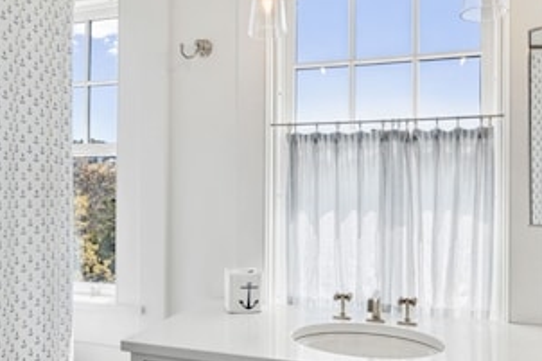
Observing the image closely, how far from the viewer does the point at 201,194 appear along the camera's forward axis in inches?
84.6

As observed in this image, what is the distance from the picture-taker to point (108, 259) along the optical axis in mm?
2341

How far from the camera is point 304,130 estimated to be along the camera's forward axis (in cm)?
205

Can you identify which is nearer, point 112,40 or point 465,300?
point 465,300

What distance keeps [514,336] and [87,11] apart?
7.48ft

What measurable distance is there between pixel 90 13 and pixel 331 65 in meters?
1.23

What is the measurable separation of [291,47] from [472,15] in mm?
871

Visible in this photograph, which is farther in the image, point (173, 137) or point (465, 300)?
point (173, 137)

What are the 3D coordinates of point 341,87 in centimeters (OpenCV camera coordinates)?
(28, -37, 204)

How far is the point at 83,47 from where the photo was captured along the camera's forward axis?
2.44 metres

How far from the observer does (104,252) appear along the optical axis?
7.70 feet

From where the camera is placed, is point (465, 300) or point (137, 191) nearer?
point (465, 300)

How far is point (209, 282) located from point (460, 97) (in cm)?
124

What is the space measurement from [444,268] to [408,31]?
91cm

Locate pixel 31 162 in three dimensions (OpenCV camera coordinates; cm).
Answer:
(-88, -6, 180)

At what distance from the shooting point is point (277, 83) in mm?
2097

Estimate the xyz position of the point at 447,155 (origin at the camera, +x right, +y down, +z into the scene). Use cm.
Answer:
(64, -9, 187)

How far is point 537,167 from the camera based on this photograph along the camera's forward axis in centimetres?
171

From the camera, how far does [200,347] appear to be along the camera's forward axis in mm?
1416

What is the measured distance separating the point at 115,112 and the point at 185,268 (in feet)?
2.68

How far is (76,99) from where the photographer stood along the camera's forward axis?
7.96ft
